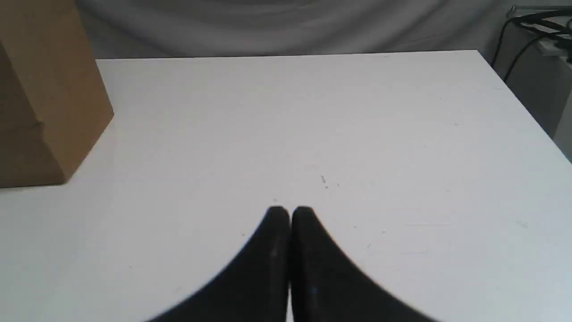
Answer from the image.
How much larger is the depth of the point at (536,257) than that of the point at (286,257)?
Answer: 21.0 cm
Could you tell me how far apart the point at (393,34) and the point at (155,37) really are?
Answer: 63.9 cm
Estimate the distance from the camera to the point at (155,37).
Answer: 109.5 cm
In terms of distance to the camera, which is greater: the point at (393,34) or the point at (446,248)?
Answer: the point at (393,34)
Quick one: depth of the point at (471,220)?
Answer: 33.3 cm
